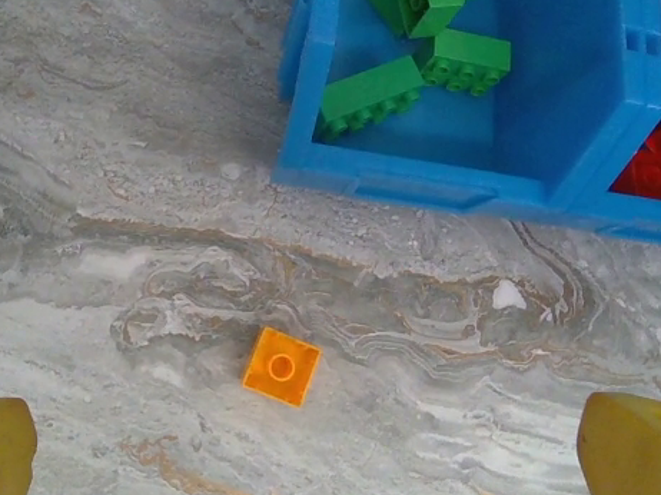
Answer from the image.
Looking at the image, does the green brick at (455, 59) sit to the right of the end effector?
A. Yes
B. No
A
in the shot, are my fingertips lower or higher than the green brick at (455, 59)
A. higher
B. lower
B
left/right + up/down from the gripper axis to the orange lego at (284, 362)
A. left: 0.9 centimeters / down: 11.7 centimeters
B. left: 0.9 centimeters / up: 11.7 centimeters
A
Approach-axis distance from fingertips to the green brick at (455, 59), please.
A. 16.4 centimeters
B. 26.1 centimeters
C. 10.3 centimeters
B
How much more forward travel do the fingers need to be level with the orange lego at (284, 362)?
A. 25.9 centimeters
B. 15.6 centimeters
B
